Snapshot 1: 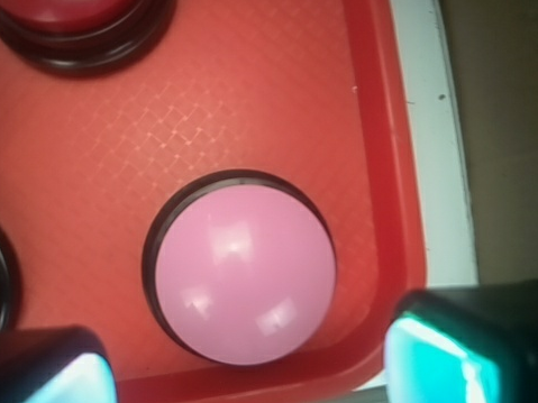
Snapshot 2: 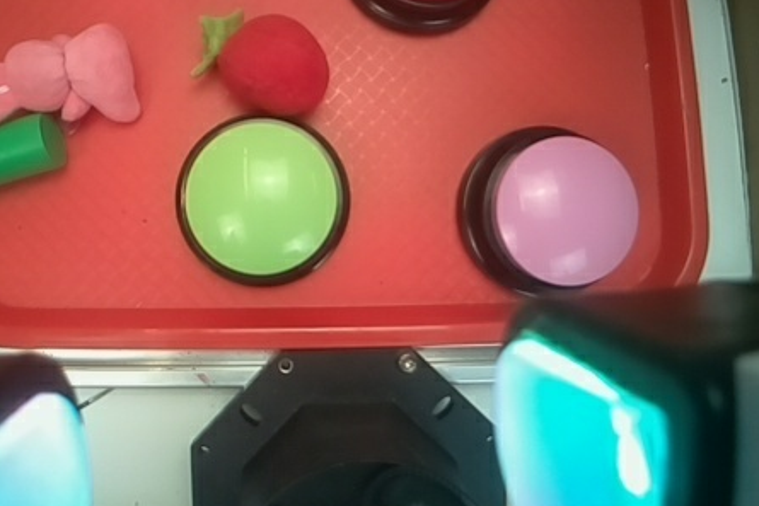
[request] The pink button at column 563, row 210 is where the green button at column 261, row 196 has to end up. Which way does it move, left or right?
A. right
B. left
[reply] A. right
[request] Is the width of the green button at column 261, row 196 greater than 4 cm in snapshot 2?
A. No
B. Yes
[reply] B. Yes
